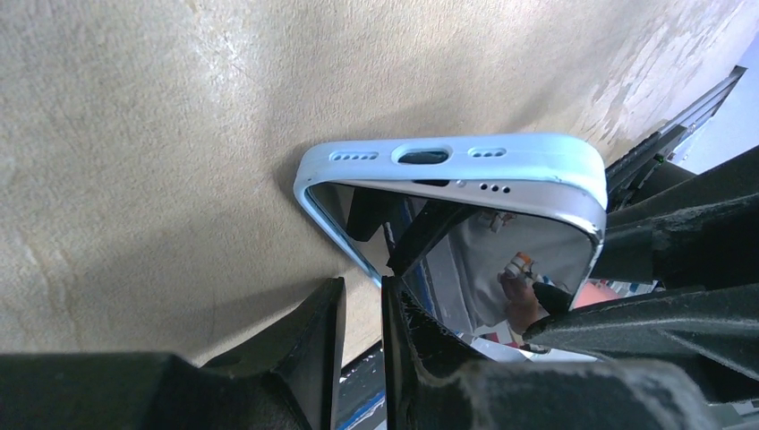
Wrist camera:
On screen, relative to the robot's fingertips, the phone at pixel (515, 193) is higher.
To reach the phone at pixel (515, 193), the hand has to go right.
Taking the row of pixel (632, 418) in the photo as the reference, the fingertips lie above it.
